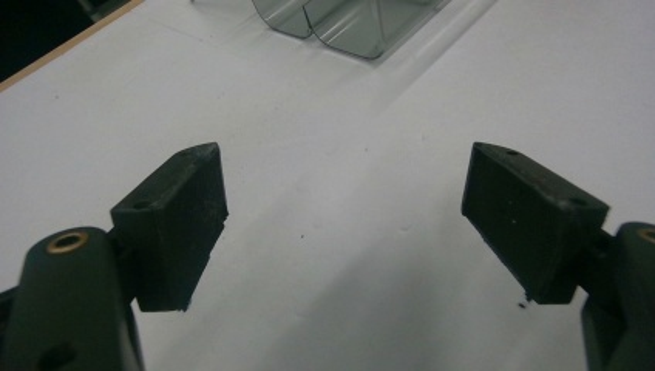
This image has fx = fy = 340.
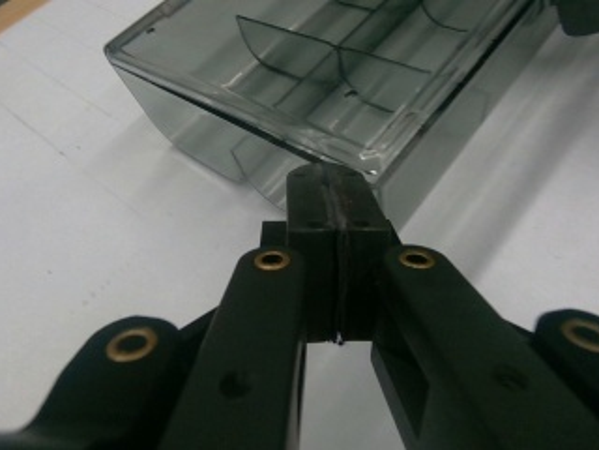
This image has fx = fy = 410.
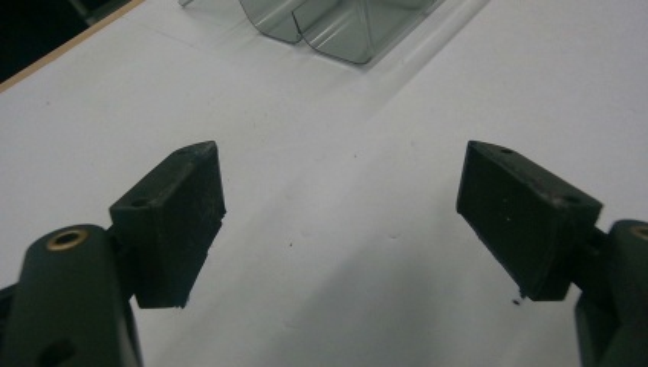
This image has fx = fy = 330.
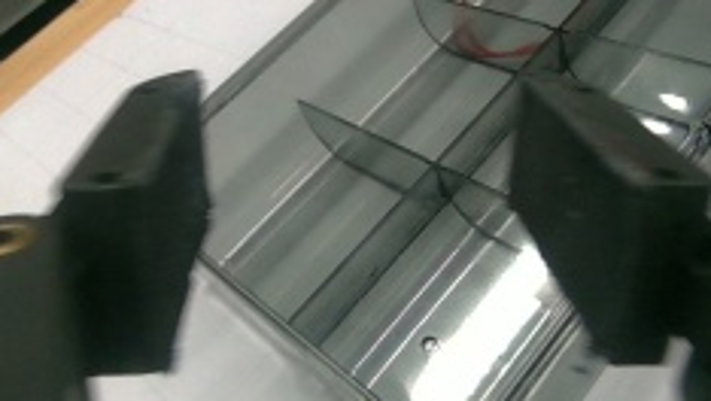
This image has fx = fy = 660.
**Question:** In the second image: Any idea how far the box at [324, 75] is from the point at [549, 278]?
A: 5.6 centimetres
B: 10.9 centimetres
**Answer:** B: 10.9 centimetres

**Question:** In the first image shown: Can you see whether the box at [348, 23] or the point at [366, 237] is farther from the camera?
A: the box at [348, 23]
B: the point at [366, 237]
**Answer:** A: the box at [348, 23]

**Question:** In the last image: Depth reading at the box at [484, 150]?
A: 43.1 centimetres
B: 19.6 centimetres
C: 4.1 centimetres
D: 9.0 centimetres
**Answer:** B: 19.6 centimetres

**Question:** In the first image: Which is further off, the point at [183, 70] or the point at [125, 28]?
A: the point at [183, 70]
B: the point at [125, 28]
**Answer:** B: the point at [125, 28]

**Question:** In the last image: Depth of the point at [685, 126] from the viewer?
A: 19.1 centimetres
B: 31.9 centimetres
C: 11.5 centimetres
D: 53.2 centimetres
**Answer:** A: 19.1 centimetres

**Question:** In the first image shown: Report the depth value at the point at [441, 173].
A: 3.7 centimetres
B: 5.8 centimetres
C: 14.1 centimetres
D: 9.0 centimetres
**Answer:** C: 14.1 centimetres

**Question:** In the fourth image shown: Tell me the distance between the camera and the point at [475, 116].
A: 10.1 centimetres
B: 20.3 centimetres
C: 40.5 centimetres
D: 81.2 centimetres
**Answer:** B: 20.3 centimetres

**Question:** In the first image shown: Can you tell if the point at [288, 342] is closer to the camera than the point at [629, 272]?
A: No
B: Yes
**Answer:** A: No

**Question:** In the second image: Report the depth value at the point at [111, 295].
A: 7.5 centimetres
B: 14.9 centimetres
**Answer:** B: 14.9 centimetres

